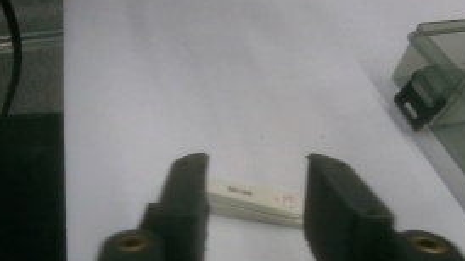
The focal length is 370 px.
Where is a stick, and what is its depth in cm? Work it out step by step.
Location: (255, 197)
Endpoints: (252, 219), (257, 187)
Apparent size = √((257 − 252)² + (219 − 187)²) = 32 px
Physical size ≈ 1.6 cm
Distance from the camera = focal length × physical size / apparent size = 370 × 1.6 / 32 = 18.5 cm
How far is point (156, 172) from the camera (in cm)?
19.4
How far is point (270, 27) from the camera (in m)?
0.277
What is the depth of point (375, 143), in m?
0.215
